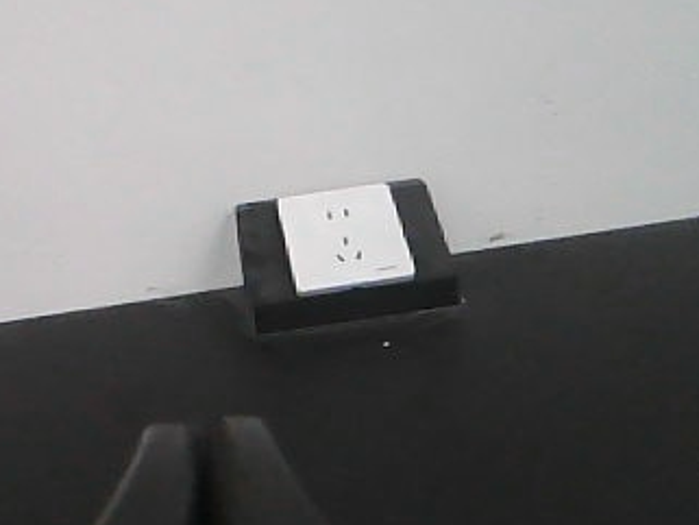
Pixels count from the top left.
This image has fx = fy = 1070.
> What's the depth of the surface at (358, 460) in this frame?
60.0 cm
> When you look at this photo, can you tell me which of the two, the surface at (399, 347) or the surface at (92, 491), is positioned farther away from the camera that took it?
The surface at (399, 347)
> Could you work out the distance between the surface at (403, 199) and the surface at (214, 175)?
14.3 cm
> If you stretched a string from the surface at (244, 136) straight to the surface at (92, 491), how long would it be?
30.6 cm
> Distance of the surface at (199, 14) from the lens?
74.3 cm
> Distance, the surface at (399, 347) to the surface at (199, 14)?
27.1 cm
